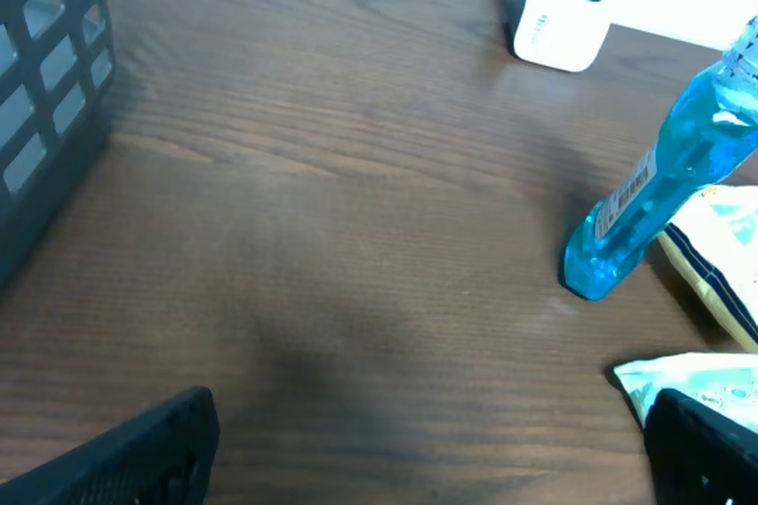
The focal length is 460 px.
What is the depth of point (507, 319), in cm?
25.2
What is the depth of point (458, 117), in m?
0.356
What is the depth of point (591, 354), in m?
0.253
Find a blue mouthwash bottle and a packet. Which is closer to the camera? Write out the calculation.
Blue mouthwash bottle: pixel (713, 128), depth ≈ 19.0 cm
Packet: pixel (716, 378), depth ≈ 23.3 cm
Compare the depths: 19.0 < 23.3
Answer: blue mouthwash bottle
